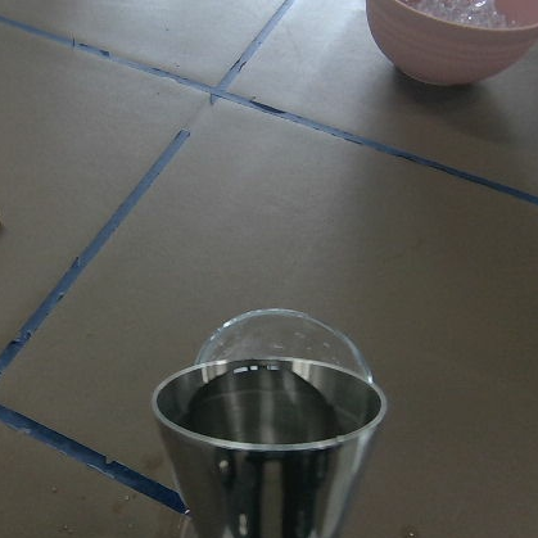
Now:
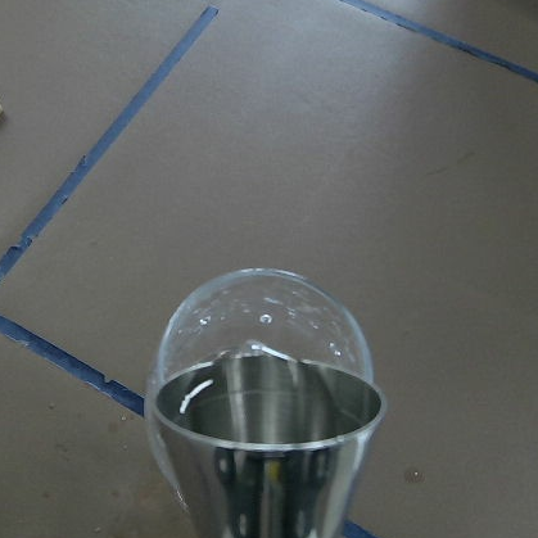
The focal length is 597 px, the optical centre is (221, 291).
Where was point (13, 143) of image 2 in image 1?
[10, 249]
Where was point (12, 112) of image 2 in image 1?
[8, 222]
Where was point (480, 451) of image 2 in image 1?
[468, 505]
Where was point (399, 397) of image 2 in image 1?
[387, 459]
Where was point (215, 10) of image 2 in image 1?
[187, 133]
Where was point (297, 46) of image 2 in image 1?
[261, 160]
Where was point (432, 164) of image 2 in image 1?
[389, 252]
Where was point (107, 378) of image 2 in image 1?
[108, 459]
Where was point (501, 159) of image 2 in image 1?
[449, 245]
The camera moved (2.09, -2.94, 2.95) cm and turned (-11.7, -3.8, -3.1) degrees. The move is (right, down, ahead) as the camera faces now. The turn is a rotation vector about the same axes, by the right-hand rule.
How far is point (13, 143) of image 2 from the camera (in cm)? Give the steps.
Same point in image 1: (10, 249)
Lens distortion: small
With the camera's turn undone = (10, 249) rotated by (11.7, 3.8, 3.1) degrees = (53, 115)
Disparity in x = 53 - 13 = 40 px
Pixels from centre = 53 - 221 = -168 px
Depth = (focal length * move right - pixels from centre * move ahead) / disparity = (597 * 2.09 - (-168) * 2.95) / 40 = (1247.73 - (-495.6)) / 40 = 1743.33 / 40 = 43.6 cm
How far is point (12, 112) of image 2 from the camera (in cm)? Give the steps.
Same point in image 1: (8, 222)
Lens distortion: small
With the camera's turn undone = (8, 222) rotated by (11.7, 3.8, 3.1) degrees = (50, 86)
Disparity in x = 50 - 12 = 38 px
Pixels from centre = 50 - 221 = -171 px
Depth = (focal length * move right - pixels from centre * move ahead) / disparity = (597 * 2.09 - (-171) * 2.95) / 38 = (1247.73 - (-504.45)) / 38 = 1752.18 / 38 = 46.1 cm
